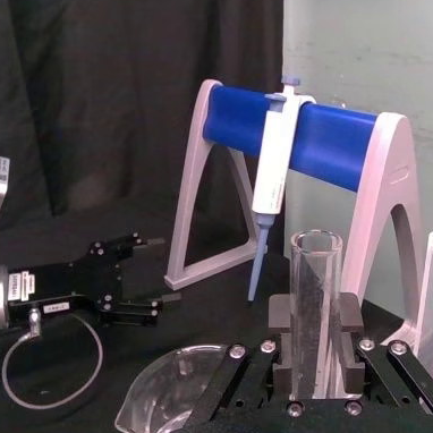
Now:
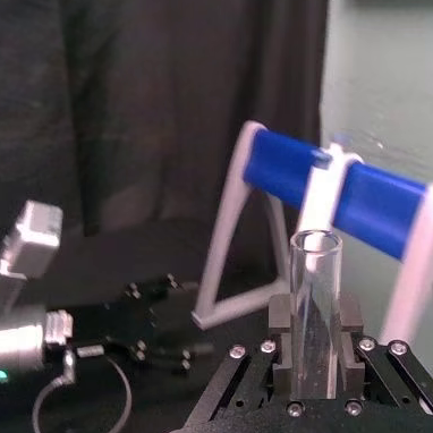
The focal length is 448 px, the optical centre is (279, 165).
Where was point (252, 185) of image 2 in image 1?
[212, 142]
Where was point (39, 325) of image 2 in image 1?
[0, 285]
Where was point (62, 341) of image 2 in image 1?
[26, 299]
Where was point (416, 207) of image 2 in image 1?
[369, 138]
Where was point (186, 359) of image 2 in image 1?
[154, 308]
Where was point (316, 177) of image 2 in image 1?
[271, 121]
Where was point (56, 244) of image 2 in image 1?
[4, 191]
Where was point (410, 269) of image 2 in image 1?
[366, 198]
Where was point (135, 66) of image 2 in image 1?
[89, 38]
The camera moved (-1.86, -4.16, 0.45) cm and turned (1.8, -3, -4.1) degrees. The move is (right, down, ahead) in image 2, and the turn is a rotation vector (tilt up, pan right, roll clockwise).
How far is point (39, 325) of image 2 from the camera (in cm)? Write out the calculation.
In image 1: (0, 285)
Lens distortion: small
Corrected for the turn = (0, 285) rotated by (-1.8, 3, 4.1) degrees = (21, 277)
Parallax in y = 277 - 325 = -48 px
Pixels from centre = 277 - 165 = 112 px
Depth = (focal length * move down - pixels from centre * move ahead) / parallax = (448 * (-4.16) - 112 * 0.45) / (-48) = (-1863.68 - 50.4) / (-48) = -1914.08 / (-48) = 39.9 cm
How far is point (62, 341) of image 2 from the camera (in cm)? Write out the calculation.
In image 1: (26, 299)
Lens distortion: small
Corrected for the turn = (26, 299) rotated by (-1.8, 3, 4.1) degrees = (45, 293)
Parallax in y = 293 - 341 = -48 px
Pixels from centre = 293 - 165 = 128 px
Depth = (focal length * move down - pixels from centre * move ahead) / parallax = (448 * (-4.16) - 128 * 0.45) / (-48) = (-1863.68 - 57.6) / (-48) = -1921.28 / (-48) = 40.0 cm
